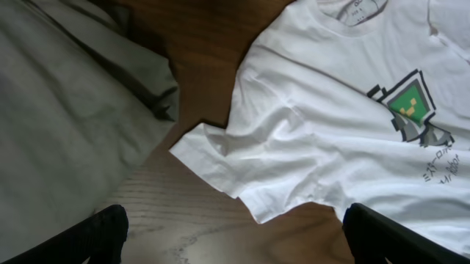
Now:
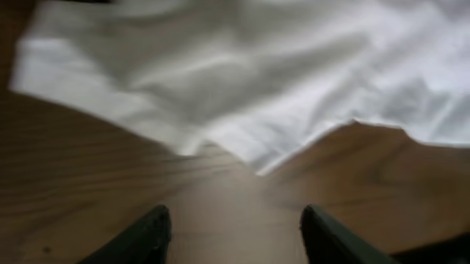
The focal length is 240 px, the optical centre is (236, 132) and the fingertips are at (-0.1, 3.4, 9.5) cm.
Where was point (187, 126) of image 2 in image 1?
[234, 185]
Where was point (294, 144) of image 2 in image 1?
[281, 209]
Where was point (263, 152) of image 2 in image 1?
[265, 210]
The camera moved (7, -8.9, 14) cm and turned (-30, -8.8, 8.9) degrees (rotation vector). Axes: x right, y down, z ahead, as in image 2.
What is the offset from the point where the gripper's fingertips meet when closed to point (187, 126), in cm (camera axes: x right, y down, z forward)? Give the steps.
In image 1: (234, 185)
Lens distortion: small
Corrected for the turn = (234, 185) rotated by (30, 8.8, -8.9) degrees = (271, 53)
Parallax in x = 271 - 187 = 84 px
Pixels from centre = 271 - 236 = 35 px
Depth = (focal length * move right - pixels from centre * move ahead) / parallax = (240 * 7 - 35 * 14) / 84 = (1680 - 490) / 84 = 1190 / 84 = 14.2 cm
Right of the camera = (x - centre x) * depth / focal length = (187 - 236) * 14.2 / 240 = -2.9 cm
Down from the camera = (y - centre y) * depth / focal length = (126 - 132) * 14.2 / 240 = -0.4 cm
Offset = (right, down, depth) - fingertips = (-2.9, -0.4, 14.2) - (-0.1, 3.4, 9.5) = (-2.8, -3.8, 4.7) cm
Would closing now pinch that exact spot? no
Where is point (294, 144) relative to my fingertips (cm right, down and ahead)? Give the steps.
In image 1: (281, 209)
Lens distortion: small
Corrected for the turn = (281, 209) rotated by (30, 8.8, -8.9) degrees = (322, 70)
Parallax in y = 70 - 144 = -74 px
Pixels from centre = 70 - 132 = -62 px
Depth = (focal length * move down - pixels from centre * move ahead) / parallax = (240 * (-8.9) - (-62) * 14) / (-74) = (-2136 - (-868)) / (-74) = -1268 / (-74) = 17.1 cm
Right of the camera = (x - centre x) * depth / focal length = (294 - 236) * 17.1 / 240 = 4.1 cm
Down from the camera = (y - centre y) * depth / focal length = (144 - 132) * 17.1 / 240 = 0.9 cm
Offset = (right, down, depth) - fingertips = (4.1, 0.9, 17.1) - (-0.1, 3.4, 9.5) = (4.2, -2.5, 7.6) cm
Would closing now pinch that exact spot? no
